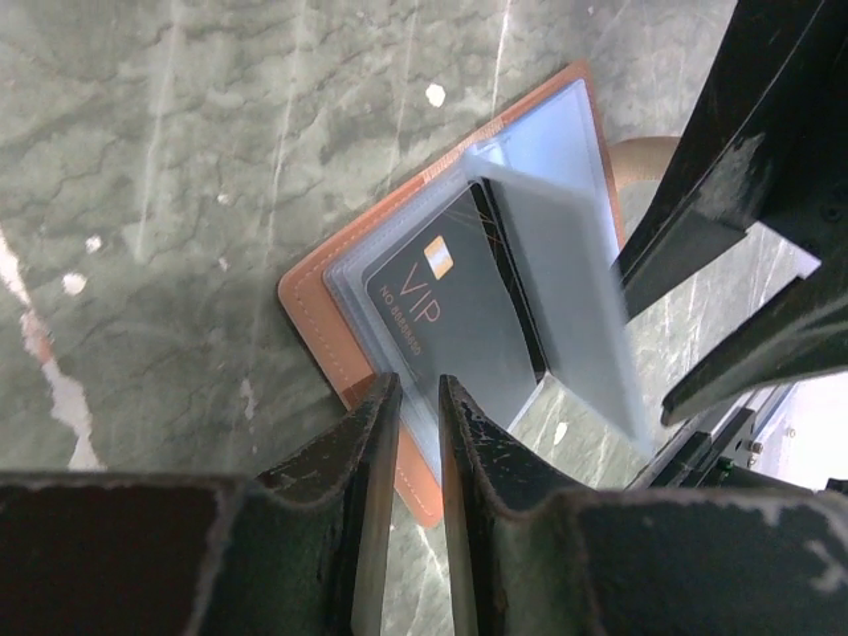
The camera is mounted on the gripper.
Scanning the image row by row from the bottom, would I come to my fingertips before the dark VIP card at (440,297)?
yes

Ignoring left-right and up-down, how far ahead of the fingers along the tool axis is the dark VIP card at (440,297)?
about 2.7 cm

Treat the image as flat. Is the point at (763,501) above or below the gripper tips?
below

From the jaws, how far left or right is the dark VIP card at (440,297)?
right: 0.4 cm

